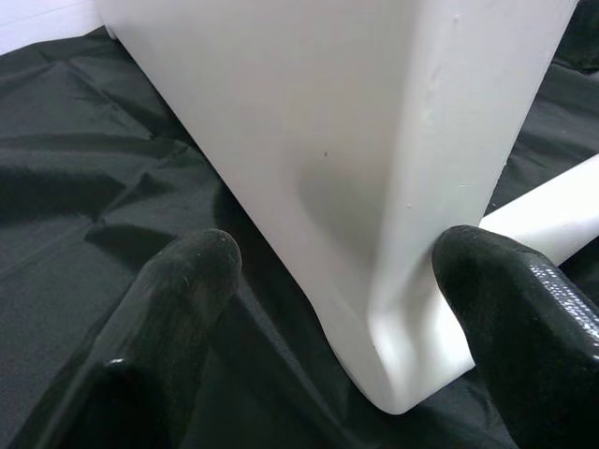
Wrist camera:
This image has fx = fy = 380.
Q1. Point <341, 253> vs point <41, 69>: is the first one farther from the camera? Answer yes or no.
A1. No

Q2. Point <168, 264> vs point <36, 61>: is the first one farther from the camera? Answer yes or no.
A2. No

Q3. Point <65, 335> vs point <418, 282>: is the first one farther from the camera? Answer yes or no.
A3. Yes

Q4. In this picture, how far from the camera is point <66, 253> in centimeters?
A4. Roughly 22.6 cm

